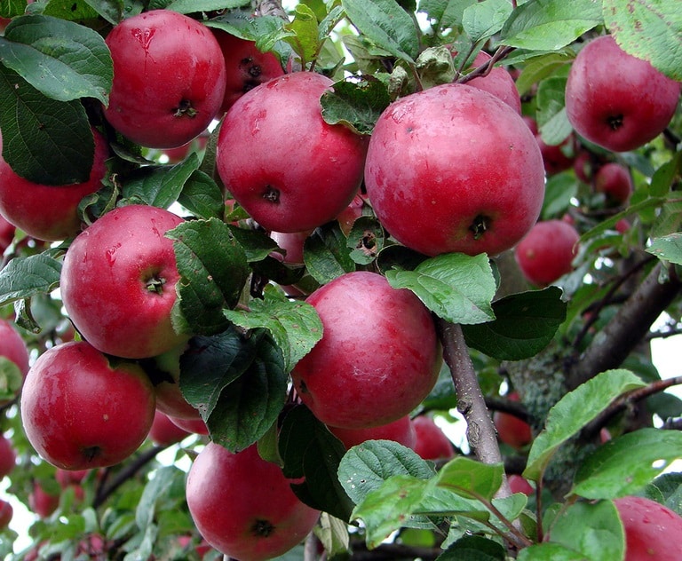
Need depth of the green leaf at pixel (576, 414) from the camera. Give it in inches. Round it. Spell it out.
eighteen inches
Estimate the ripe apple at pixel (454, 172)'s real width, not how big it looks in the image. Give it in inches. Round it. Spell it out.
three inches
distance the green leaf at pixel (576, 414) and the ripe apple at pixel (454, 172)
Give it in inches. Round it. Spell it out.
five inches
